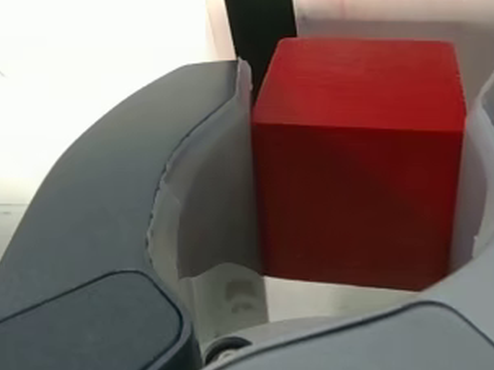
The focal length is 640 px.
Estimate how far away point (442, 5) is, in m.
0.160
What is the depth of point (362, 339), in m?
0.061
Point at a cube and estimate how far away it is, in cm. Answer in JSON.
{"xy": [357, 160], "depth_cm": 11.5}
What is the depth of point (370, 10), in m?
0.164
